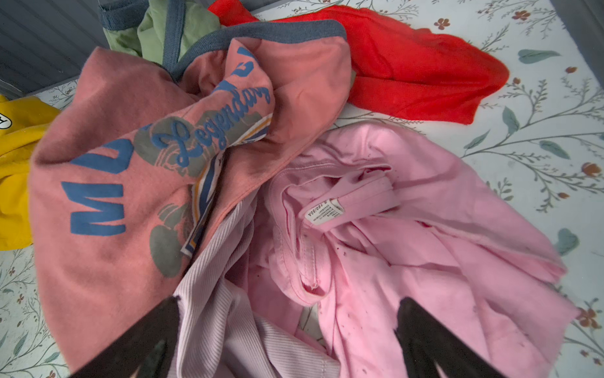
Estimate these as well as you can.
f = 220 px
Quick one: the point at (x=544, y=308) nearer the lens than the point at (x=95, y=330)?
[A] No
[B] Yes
A
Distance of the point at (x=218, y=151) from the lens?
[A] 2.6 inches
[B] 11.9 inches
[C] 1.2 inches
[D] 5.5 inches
D
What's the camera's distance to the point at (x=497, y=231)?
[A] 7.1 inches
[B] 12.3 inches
A
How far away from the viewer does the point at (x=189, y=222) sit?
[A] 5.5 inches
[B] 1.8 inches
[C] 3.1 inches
A
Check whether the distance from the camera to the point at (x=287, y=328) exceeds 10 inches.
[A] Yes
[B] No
B
